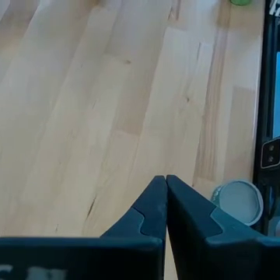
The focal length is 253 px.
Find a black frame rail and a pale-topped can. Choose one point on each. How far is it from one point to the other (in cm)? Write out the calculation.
Black frame rail: at (263, 102), depth ≈ 44.4 cm
Pale-topped can: at (239, 201), depth ≈ 35.4 cm
Gap in the image plane ≈ 17.3 cm
Depth gap = 44.4 − 35.4 = 9.0 cm
Straight-line distance = √(gap in the image plane² + depth gap²) = √(17.3² + 9.0²) = 19.5 cm
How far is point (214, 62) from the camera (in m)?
0.46
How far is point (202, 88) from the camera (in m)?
0.44
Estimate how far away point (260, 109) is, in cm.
44.4
